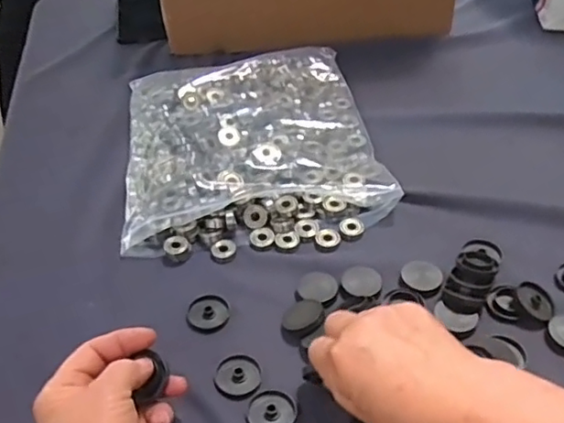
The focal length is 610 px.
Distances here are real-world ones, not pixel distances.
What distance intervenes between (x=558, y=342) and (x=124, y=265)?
1.145ft

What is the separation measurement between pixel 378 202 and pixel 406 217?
1.12 inches

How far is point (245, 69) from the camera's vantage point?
697 millimetres

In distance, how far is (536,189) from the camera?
1.901 feet

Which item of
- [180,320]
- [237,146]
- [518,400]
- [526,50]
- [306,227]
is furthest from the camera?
[526,50]

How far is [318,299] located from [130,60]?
0.482 meters

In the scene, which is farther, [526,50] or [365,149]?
[526,50]

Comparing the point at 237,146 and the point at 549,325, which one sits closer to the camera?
the point at 549,325

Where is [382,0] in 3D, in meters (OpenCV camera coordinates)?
(0.133, -0.280, 0.806)

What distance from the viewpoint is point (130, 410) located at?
34.5cm

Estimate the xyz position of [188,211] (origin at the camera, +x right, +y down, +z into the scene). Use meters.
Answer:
(-0.085, 0.000, 0.544)

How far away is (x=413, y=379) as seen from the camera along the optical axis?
32.9 centimetres

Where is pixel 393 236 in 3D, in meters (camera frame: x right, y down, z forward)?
(0.098, 0.022, 0.535)

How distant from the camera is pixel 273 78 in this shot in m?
0.703

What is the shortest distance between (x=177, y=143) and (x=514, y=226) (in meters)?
0.328

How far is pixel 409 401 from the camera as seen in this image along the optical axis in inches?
12.85

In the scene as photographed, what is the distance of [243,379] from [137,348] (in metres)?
0.083

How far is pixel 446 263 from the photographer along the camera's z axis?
0.507 metres

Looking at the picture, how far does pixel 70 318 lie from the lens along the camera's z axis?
1.557 feet

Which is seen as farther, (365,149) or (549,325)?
(365,149)

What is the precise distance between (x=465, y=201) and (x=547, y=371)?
188 mm

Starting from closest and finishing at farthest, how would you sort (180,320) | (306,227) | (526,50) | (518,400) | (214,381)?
(518,400)
(214,381)
(180,320)
(306,227)
(526,50)

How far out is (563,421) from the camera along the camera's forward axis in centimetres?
30.1
